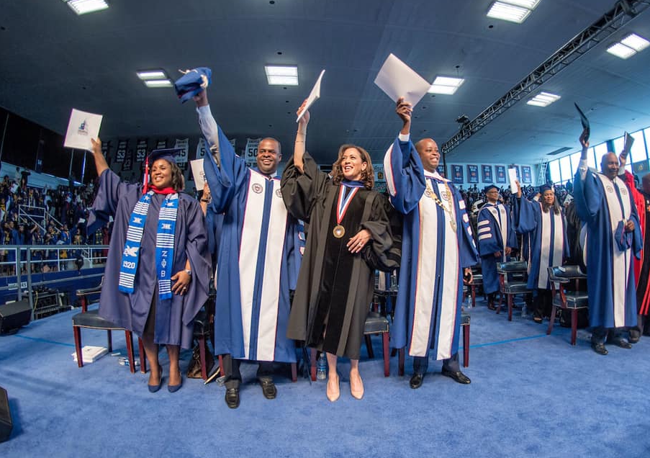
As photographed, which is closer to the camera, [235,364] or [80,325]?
[235,364]

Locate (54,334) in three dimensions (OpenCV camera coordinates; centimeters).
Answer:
(-331, 129, 385)

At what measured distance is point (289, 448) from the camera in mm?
1569

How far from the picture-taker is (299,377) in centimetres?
253

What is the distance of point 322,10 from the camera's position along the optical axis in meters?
6.24

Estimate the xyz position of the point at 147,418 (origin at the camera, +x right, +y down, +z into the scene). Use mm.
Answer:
(-1084, 1160, 1900)

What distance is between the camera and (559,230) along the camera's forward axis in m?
4.62

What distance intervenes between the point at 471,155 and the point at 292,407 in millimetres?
17374

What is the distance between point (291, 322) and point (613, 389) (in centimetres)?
229

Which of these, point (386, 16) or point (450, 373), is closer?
point (450, 373)

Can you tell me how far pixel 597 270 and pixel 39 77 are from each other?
12.7 m

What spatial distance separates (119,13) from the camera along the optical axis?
20.7 ft

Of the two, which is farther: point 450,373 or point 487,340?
point 487,340

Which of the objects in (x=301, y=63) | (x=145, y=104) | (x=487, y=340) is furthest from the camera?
(x=145, y=104)

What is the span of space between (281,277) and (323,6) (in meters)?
6.07

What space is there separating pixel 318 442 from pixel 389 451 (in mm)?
368

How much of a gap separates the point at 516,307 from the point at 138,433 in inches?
212

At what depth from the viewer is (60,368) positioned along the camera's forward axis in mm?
2756

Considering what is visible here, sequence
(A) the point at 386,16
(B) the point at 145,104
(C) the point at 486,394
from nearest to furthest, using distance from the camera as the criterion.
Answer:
(C) the point at 486,394 → (A) the point at 386,16 → (B) the point at 145,104

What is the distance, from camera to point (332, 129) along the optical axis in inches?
479

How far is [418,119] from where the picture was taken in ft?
38.5

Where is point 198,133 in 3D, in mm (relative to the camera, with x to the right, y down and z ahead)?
(-5085, -3828, 12697)

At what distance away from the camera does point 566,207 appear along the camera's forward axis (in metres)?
5.25
